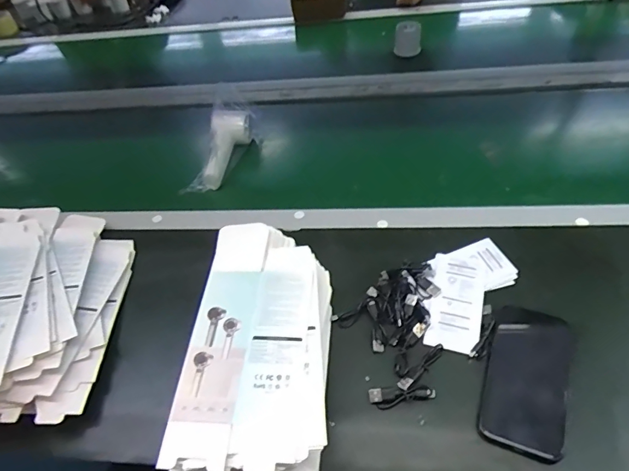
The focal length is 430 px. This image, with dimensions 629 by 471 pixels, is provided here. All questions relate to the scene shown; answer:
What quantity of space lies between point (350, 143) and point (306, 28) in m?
0.448

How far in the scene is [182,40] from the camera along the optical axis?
123.4 centimetres

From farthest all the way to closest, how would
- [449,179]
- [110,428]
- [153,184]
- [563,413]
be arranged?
[153,184] → [449,179] → [110,428] → [563,413]

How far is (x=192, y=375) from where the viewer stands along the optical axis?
0.399 m

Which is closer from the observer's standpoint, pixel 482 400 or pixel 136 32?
pixel 482 400

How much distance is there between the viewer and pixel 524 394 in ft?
1.348

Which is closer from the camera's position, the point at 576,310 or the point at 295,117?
the point at 576,310

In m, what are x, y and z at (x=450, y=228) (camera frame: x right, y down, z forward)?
(0.180, -0.010, 0.563)

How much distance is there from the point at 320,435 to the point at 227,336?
0.130 meters

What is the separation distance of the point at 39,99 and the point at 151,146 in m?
0.280

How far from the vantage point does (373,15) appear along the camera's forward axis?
3.622ft

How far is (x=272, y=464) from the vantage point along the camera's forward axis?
0.345 m

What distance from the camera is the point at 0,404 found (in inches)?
16.62

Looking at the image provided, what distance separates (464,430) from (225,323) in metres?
0.251

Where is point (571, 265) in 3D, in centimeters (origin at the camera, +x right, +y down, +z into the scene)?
(29.7, 3.5, 49.2)

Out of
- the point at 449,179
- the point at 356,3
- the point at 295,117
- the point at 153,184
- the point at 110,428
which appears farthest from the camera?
the point at 356,3

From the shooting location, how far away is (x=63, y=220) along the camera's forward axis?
1.964 ft

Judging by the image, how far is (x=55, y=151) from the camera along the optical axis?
94.8 cm

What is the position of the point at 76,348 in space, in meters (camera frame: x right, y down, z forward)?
(-0.261, 0.124, 0.465)

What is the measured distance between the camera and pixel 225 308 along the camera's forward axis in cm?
44.1

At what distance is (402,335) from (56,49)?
1.365 m

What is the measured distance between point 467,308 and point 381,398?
0.143 metres

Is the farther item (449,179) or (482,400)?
(449,179)
